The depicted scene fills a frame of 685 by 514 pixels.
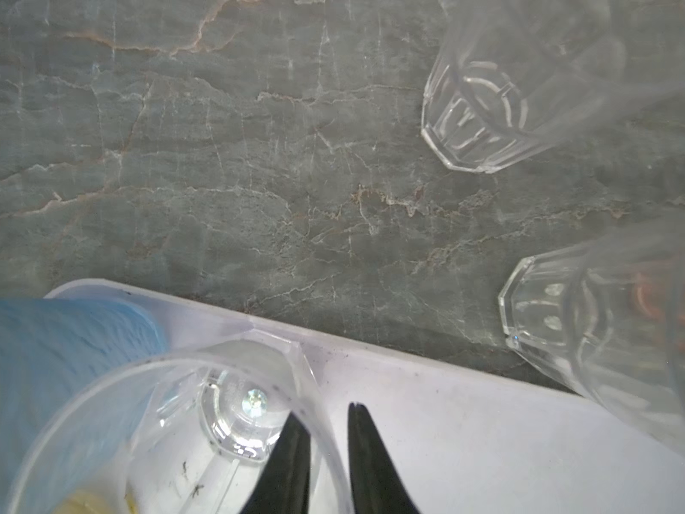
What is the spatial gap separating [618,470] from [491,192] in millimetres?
160

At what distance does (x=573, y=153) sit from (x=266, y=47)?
0.647 feet

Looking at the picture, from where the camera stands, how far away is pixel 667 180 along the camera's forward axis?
0.613 feet

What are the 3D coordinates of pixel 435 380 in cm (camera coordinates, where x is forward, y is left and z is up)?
(16.3, -5.1, -6.4)

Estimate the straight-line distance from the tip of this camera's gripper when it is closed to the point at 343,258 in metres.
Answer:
0.088

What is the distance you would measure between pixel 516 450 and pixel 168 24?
0.308 m

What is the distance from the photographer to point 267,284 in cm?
16.3

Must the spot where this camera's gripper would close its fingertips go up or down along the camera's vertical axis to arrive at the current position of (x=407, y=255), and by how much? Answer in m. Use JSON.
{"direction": "up", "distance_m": 0.051}

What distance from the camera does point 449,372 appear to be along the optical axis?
0.164m

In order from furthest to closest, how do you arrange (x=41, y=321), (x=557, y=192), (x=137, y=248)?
(x=557, y=192), (x=137, y=248), (x=41, y=321)

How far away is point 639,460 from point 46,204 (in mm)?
360

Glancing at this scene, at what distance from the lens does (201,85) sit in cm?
16.8

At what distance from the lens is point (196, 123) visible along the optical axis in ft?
0.545

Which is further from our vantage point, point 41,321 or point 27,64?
point 27,64

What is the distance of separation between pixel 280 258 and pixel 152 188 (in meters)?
0.084

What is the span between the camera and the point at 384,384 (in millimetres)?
161

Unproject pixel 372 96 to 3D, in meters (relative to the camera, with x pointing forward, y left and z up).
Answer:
(0.176, -0.018, 0.091)

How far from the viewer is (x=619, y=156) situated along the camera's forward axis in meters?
0.186

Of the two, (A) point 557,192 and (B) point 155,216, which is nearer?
(B) point 155,216

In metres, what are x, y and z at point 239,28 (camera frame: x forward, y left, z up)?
(0.172, 0.064, 0.131)

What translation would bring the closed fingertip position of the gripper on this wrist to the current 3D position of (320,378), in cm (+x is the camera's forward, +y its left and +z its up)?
(6.3, 0.8, -1.2)

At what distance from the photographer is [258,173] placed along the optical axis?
0.167 meters

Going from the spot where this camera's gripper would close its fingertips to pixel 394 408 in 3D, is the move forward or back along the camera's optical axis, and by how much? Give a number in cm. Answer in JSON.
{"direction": "forward", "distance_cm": 6.5}

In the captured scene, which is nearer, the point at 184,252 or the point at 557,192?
the point at 184,252

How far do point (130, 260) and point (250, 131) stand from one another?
9.8cm

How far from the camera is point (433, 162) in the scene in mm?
176

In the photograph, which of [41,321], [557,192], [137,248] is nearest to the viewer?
[41,321]
